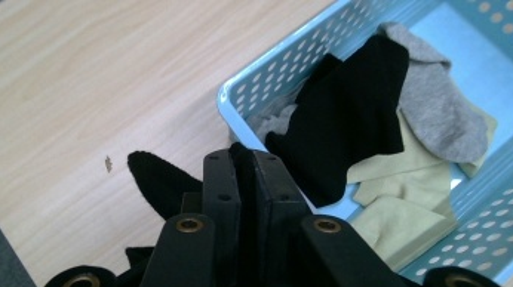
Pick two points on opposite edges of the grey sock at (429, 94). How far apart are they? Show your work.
True size ~ 14.8 cm
Opposite edges: (387, 22), (469, 161)
Apparent size = sqrt((469 - 387)**2 + (161 - 22)**2) = 161 px
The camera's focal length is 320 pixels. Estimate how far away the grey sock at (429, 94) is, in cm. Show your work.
Depth = focal length * true size / apparent size = 320 * 14.8 / 161 = 29.4 cm
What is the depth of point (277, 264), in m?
0.087
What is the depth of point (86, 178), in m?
0.297
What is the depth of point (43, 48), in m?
0.326
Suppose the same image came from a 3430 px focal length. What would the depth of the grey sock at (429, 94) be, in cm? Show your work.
Depth = focal length * true size / apparent size = 3430 * 14.8 / 161 = 315.3 cm
